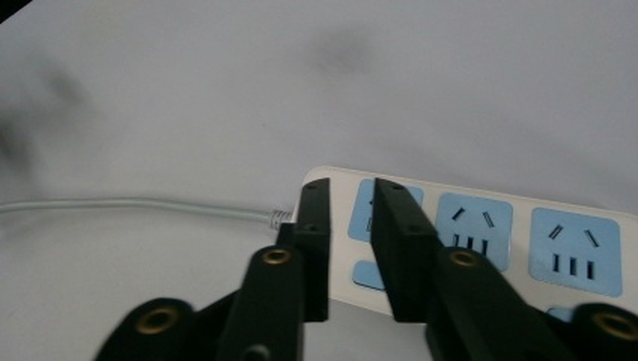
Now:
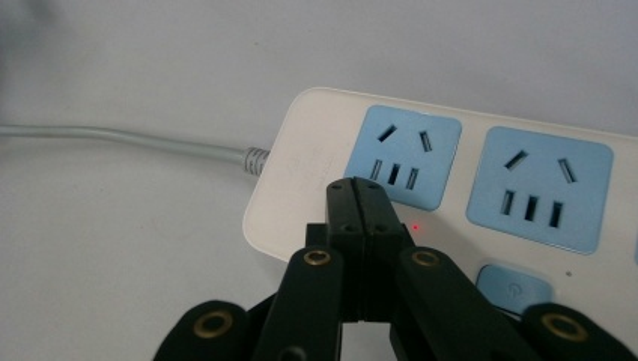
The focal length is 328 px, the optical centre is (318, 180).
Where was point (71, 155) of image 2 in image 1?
[110, 220]
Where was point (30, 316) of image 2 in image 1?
out of view
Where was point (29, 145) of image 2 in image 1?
[67, 213]
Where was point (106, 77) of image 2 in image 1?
[135, 152]
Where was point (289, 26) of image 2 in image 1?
[290, 111]
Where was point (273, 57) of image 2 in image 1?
[279, 136]
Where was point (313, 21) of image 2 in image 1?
[309, 108]
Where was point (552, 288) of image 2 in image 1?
hidden
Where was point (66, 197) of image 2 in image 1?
[110, 257]
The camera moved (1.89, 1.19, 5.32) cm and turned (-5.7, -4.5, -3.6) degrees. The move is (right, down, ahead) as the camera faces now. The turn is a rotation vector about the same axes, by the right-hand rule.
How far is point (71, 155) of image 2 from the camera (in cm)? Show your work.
Match in image 1: (110, 220)
Lens distortion: small
Corrected for the turn = (110, 220) rotated by (5.7, 4.5, 3.6) degrees = (144, 174)
Disparity in x = 144 - 71 = 73 px
Pixels from centre = 144 - 318 = -174 px
Depth = (focal length * move right - pixels from centre * move ahead) / disparity = (328 * 1.89 - (-174) * 5.32) / 73 = (619.92 - (-925.68)) / 73 = 1545.6 / 73 = 21.2 cm
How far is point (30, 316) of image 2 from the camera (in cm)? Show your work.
Match in image 1: out of view, so can't triangulate
Depth: about 17.5 cm
